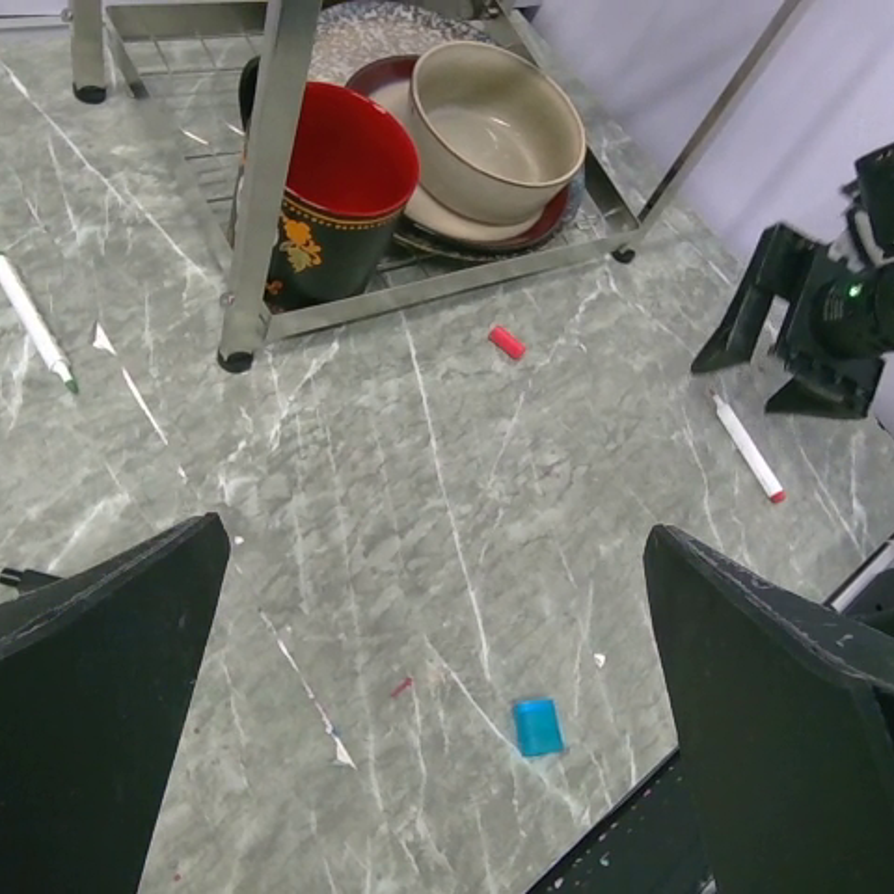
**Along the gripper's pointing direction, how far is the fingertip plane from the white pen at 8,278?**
29.1 cm

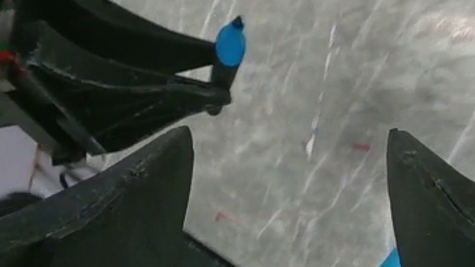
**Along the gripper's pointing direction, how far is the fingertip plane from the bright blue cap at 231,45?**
12.1 cm

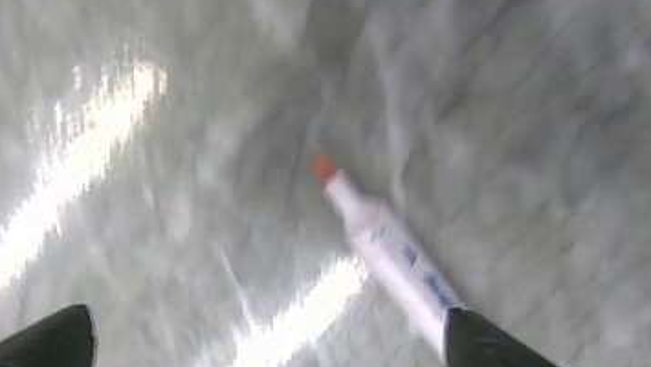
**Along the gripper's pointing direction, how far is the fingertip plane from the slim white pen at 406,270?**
2.7 cm

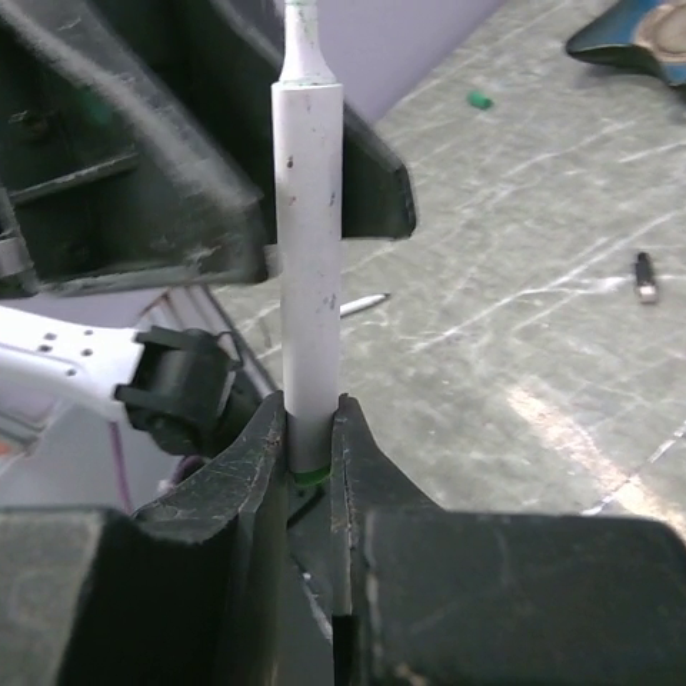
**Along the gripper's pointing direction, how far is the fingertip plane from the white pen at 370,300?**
29.9 cm

